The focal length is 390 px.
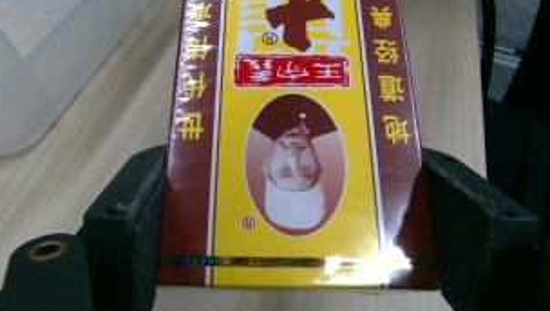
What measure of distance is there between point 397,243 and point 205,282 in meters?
0.041

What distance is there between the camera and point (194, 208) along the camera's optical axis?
3.31 inches

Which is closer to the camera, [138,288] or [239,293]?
[138,288]

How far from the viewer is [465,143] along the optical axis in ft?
0.754

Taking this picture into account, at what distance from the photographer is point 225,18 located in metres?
0.100

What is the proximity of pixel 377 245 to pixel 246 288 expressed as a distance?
28mm

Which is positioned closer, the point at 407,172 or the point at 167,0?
the point at 407,172

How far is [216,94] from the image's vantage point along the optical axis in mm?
93

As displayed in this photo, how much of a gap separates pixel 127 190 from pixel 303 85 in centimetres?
4.7

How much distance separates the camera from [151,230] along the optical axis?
76 mm

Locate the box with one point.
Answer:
[292,113]

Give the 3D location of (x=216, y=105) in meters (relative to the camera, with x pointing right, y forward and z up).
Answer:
(-0.014, 0.092, 0.012)

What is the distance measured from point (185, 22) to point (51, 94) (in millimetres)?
124

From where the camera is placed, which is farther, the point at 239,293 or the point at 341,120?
the point at 239,293

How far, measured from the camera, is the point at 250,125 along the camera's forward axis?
0.298 ft

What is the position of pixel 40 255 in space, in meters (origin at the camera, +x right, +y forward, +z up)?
(-0.038, 0.062, -0.016)

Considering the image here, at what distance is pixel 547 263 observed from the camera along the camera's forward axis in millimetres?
66

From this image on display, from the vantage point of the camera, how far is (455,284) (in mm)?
78
